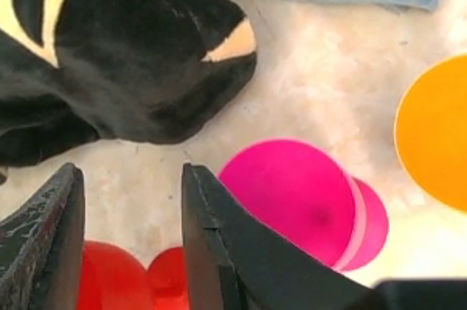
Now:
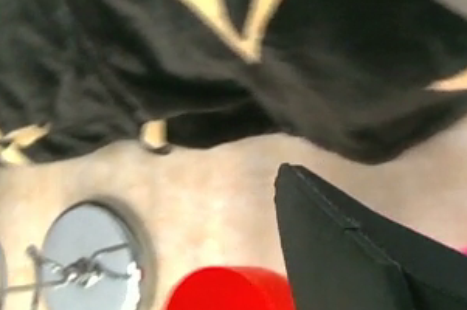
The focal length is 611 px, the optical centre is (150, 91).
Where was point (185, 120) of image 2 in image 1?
[9, 139]
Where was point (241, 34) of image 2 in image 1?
[37, 41]
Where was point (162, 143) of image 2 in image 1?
out of view
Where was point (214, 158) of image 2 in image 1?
hidden
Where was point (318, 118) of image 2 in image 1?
[124, 109]
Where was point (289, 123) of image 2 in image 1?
[103, 124]
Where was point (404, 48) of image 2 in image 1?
[171, 26]
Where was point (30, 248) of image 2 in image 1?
out of view
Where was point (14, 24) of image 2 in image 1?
out of view
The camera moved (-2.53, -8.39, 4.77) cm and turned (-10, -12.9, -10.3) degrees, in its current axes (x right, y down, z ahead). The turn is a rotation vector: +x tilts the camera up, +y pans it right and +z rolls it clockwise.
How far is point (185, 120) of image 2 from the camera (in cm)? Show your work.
Same point in image 1: (9, 139)
Lens distortion: small
Without the rotation = (9, 139) rotated by (10, 12.9, 10.3) degrees = (152, 19)
Shift in y = 19 - 120 = -101 px
Pixels from centre = 19 - 91 = -72 px
Depth = (focal length × move down - pixels from centre × move ahead) / shift = (611 × (-8.39) - (-72) × 4.77) / (-101) = (-5126.29 - (-343.44)) / (-101) = -4782.85 / (-101) = 47.4 cm
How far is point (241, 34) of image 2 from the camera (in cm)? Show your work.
Same point in image 1: (37, 41)
Lens distortion: small
Without the rotation = (37, 41) rotated by (10, 12.9, 10.3) degrees = (195, -75)
Shift in y = -75 - 34 = -109 px
Pixels from centre = -75 - 91 = -166 px
Depth = (focal length × move down - pixels from centre × move ahead) / shift = (611 × (-8.39) - (-166) × 4.77) / (-109) = (-5126.29 - (-791.82)) / (-109) = -4334.47 / (-109) = 39.8 cm
